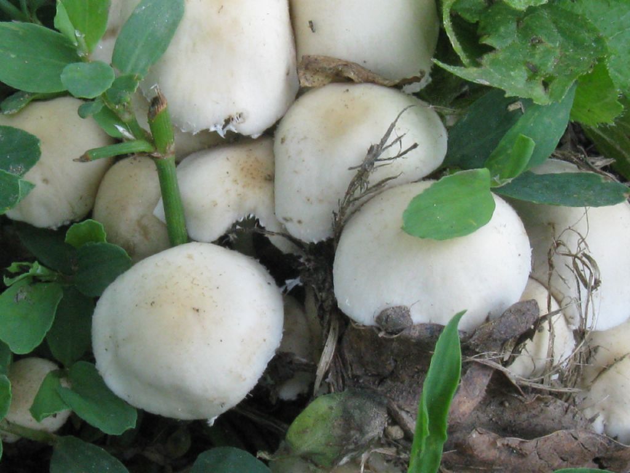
Query: Find the true width of the round mushroom cap at pixel [429, 264].
Result: 39 mm
Query: what is distance of the round mushroom cap at pixel [429, 264] to the camera
Result: 188 mm
Query: What distance separates the green leaf at pixel [451, 206] from the camera?
Result: 185 mm
Query: Actual length of the green leaf at pixel [451, 206], please.
Result: 19 mm
Query: If you measured straight from the green leaf at pixel [451, 206] to the round mushroom cap at pixel [429, 264] with a ruler, what would you get?
Result: 13 mm
